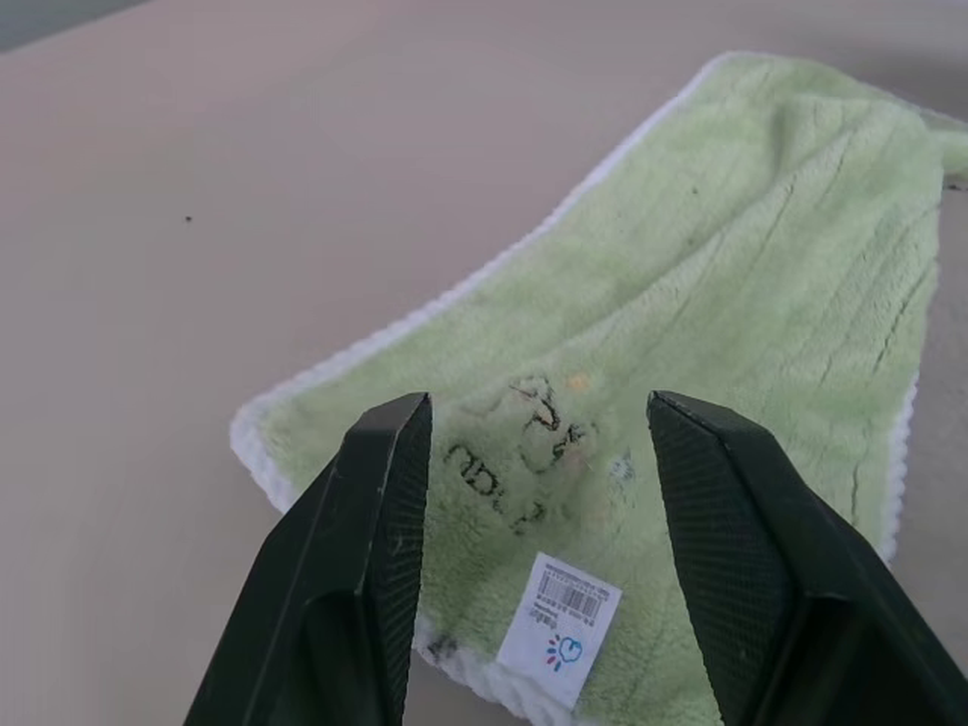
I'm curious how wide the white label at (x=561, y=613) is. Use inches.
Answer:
Approximately 0.8 inches
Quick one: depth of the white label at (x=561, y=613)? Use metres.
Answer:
Approximately 0.133 metres
